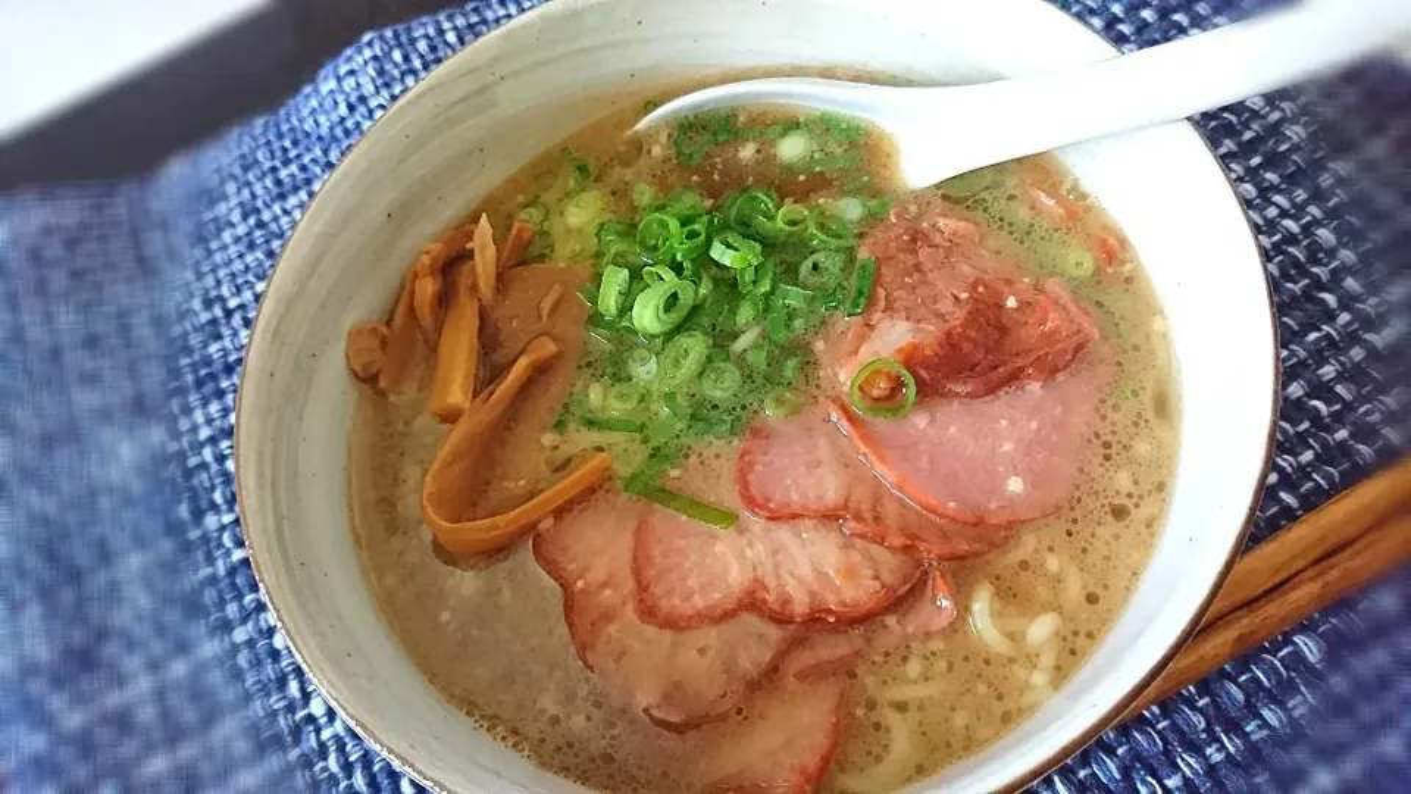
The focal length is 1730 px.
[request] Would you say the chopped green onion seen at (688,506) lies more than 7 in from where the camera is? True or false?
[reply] True
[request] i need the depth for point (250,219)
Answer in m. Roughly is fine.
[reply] 0.41 m
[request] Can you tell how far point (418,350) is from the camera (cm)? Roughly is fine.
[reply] 35 cm
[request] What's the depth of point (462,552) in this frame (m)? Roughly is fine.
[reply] 0.33 m
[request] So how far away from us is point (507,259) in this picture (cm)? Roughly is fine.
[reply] 36 cm
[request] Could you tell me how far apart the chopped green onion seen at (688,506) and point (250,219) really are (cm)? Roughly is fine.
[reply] 14 cm
